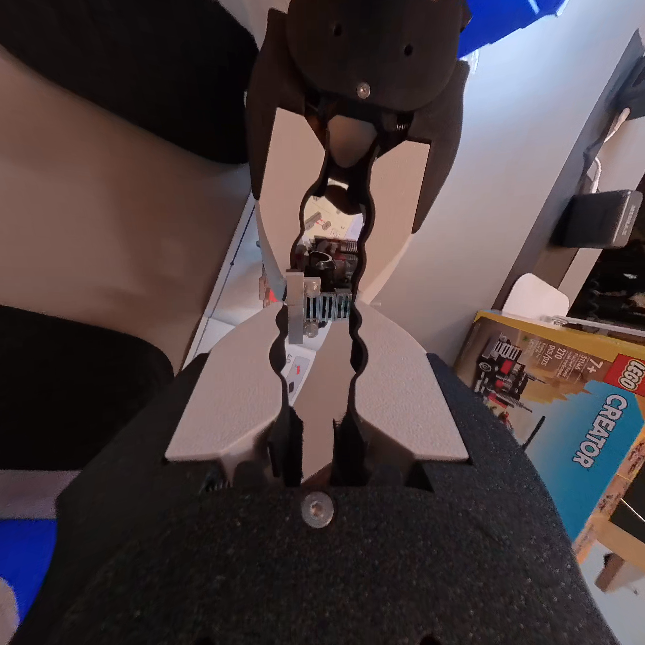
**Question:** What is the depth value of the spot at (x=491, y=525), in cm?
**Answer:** Close to 5.2 cm.

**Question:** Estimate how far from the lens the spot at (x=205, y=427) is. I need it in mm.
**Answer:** 69 mm from the camera.

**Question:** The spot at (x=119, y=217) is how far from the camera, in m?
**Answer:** Close to 0.209 m.

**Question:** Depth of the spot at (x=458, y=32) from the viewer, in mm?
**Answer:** Close to 112 mm.

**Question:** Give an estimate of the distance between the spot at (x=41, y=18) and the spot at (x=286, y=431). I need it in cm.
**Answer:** Estimated: 26.6 cm.

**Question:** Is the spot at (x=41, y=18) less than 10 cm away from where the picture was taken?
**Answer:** No

